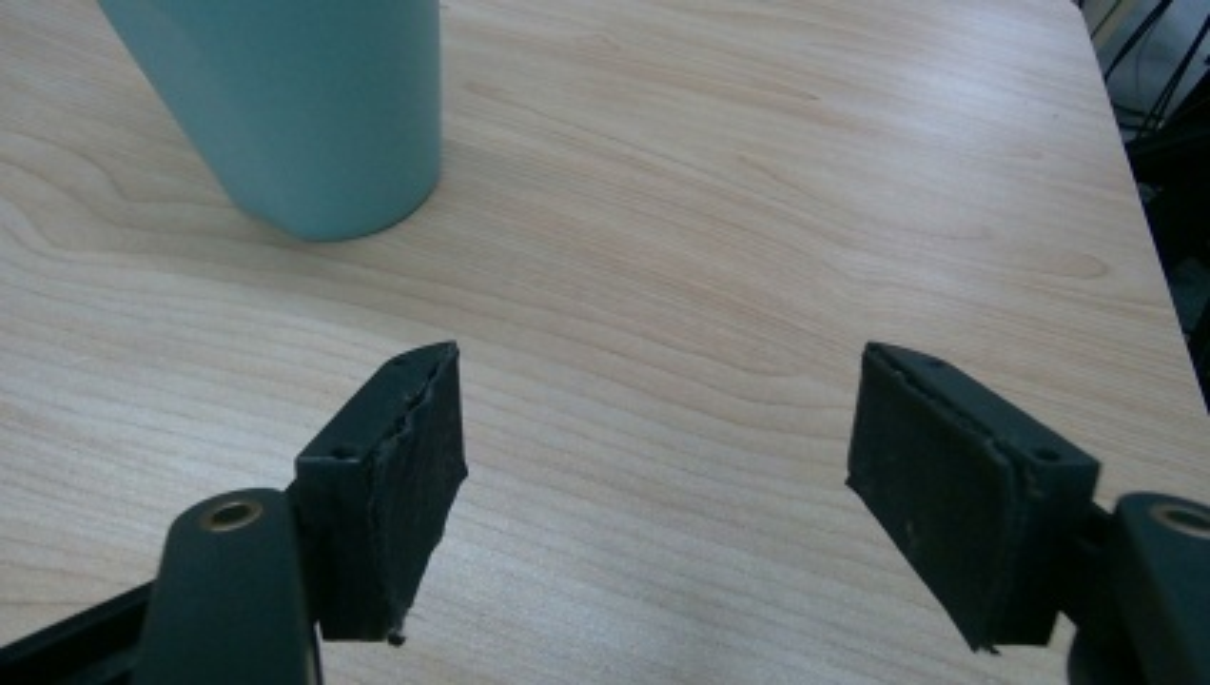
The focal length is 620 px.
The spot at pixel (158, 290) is 0.0 in above the table.
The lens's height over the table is 5.8 in.
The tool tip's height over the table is 2.2 in.
